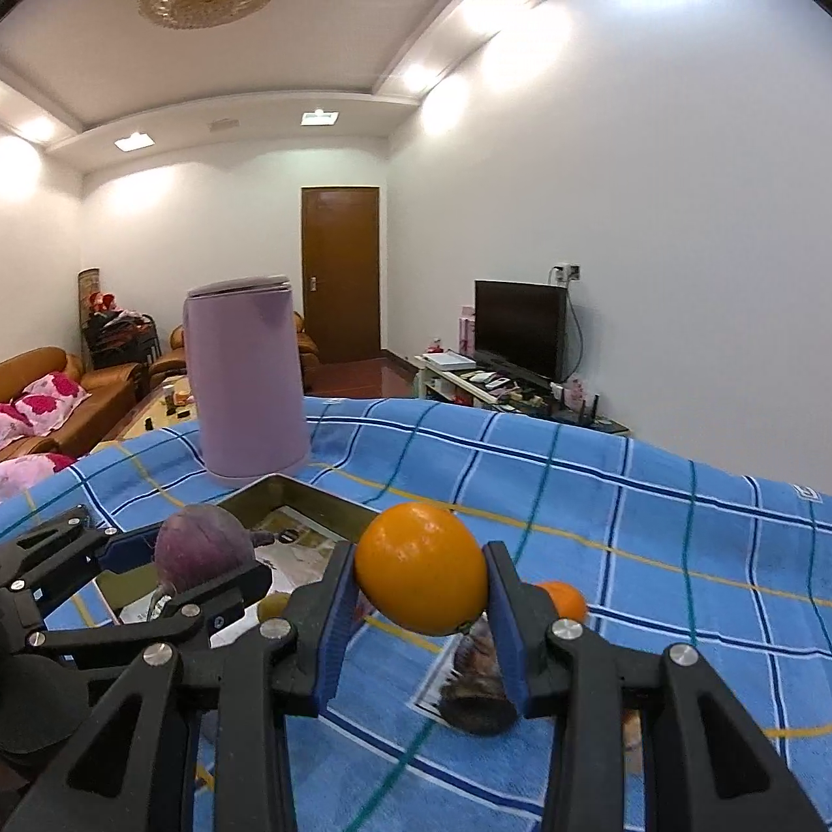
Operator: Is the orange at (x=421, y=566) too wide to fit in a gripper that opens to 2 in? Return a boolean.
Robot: False
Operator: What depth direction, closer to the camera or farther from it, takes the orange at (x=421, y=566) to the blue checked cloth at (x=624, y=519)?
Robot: Farther.
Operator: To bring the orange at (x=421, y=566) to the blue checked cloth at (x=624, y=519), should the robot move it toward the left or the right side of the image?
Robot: Right.
